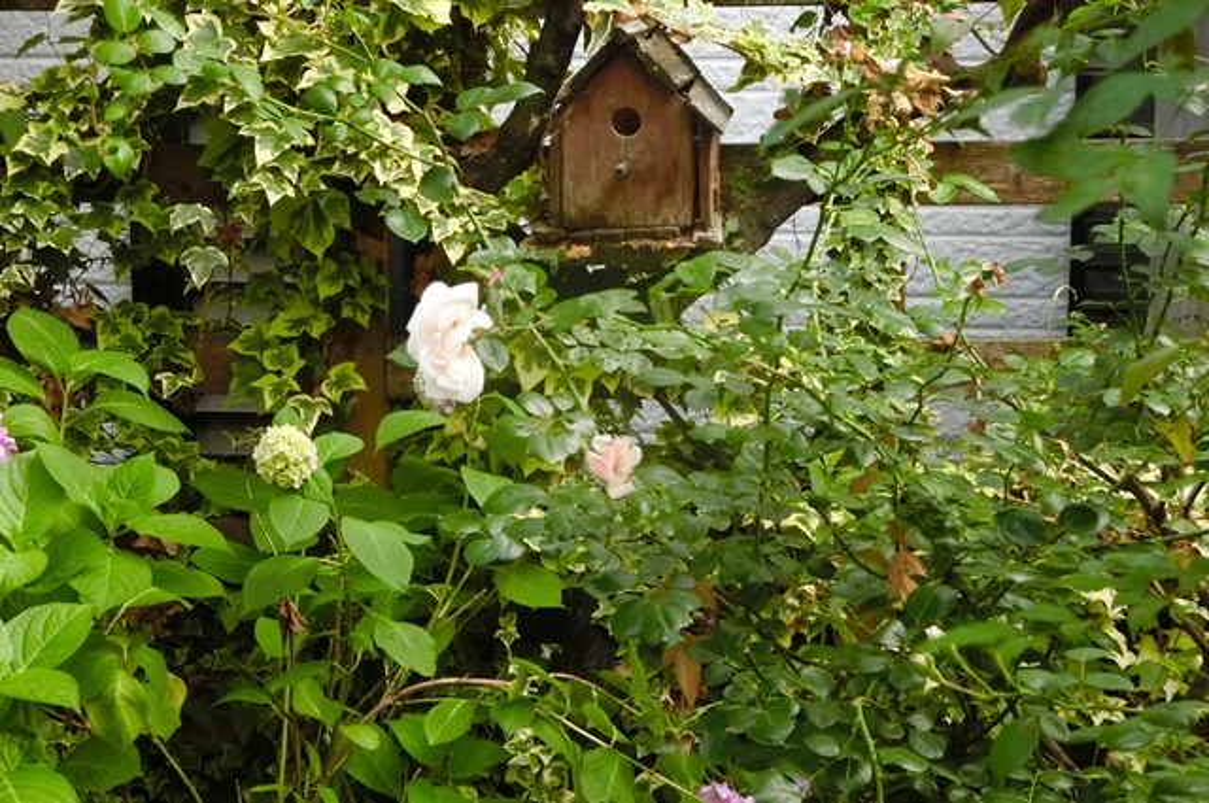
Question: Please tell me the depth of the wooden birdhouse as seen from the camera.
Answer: That's 8 ft.

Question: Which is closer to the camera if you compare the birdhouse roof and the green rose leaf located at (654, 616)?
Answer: The green rose leaf is nearer.

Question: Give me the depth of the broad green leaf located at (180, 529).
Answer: Roughly 7 ft.

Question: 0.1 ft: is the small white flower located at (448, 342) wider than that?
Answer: Yes.

